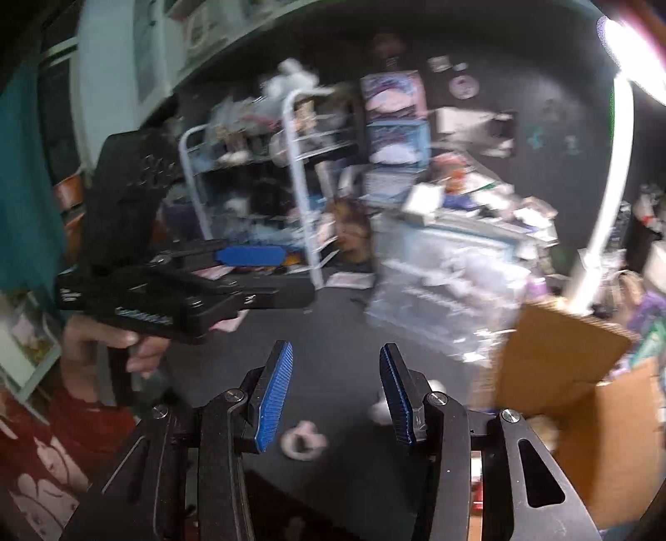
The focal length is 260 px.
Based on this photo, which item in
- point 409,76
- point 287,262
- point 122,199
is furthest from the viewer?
point 287,262

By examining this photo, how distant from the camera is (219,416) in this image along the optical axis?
0.066 metres

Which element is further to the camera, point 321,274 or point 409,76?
point 321,274

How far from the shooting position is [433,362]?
1.081ft

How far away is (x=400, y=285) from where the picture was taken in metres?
0.395

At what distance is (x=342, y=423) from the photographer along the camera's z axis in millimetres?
278

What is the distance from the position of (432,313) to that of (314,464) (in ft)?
0.879

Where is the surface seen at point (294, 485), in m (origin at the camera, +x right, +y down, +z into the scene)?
(-0.042, 0.225, 0.218)

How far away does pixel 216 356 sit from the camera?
0.389 metres

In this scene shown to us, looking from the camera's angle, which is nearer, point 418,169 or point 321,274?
point 418,169

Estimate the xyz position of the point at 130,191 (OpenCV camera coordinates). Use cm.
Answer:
(-11.5, -5.2, 10.6)

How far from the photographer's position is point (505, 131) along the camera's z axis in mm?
349

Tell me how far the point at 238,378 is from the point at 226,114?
0.504 meters

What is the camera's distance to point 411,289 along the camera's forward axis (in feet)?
1.270

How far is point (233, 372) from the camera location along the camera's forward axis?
36.0cm

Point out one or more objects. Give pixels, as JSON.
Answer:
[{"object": "white wire rack", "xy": [300, 179]}]

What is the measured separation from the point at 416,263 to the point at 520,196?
0.294 meters

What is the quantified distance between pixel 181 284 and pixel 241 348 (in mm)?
309
